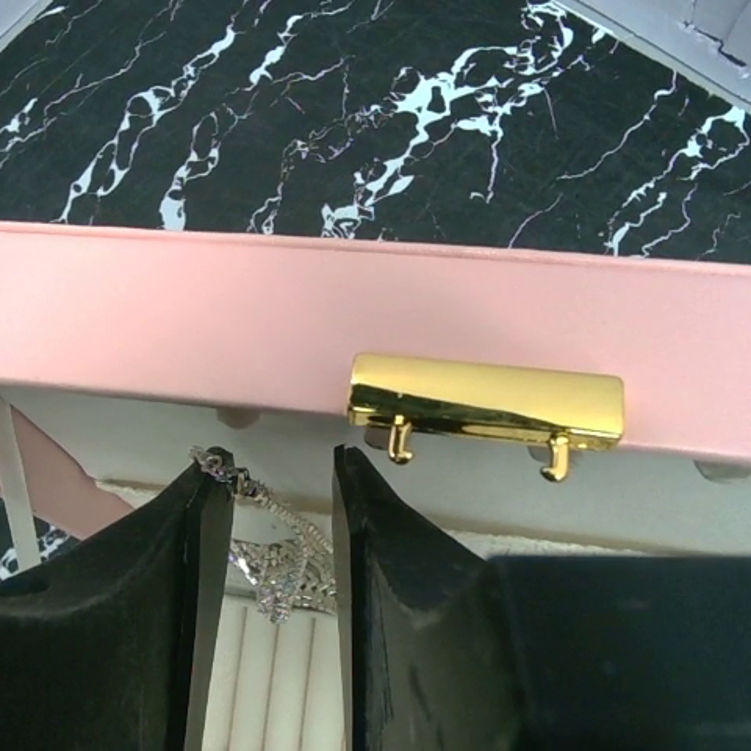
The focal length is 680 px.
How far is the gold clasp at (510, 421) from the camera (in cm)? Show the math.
Physical size ≈ 3.1 cm
Edge pixels: (348, 407), (622, 432)
Size in pixels = sqrt((622 - 348)^2 + (432 - 407)^2) = 275 px
Depth = focal length * physical size / size in pixels = 680 * 3.1 / 275 = 7.7 cm
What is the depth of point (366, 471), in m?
0.125
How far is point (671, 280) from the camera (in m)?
0.084
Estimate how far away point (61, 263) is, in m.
0.100
